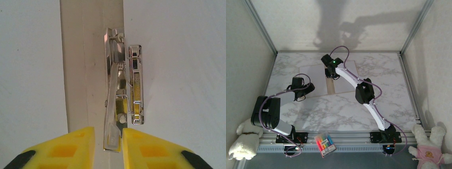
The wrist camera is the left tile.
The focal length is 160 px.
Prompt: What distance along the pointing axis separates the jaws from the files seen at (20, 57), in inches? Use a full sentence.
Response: The approach depth from the fingertips to the files seen at (20, 57) is about 2.9 in.

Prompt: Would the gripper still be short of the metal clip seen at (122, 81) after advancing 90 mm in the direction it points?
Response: no

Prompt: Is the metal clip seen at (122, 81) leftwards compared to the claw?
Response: no

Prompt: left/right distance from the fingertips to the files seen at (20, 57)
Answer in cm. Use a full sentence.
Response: The lateral shift required before the jaws line up with the files seen at (20, 57) is 8.5 cm left.

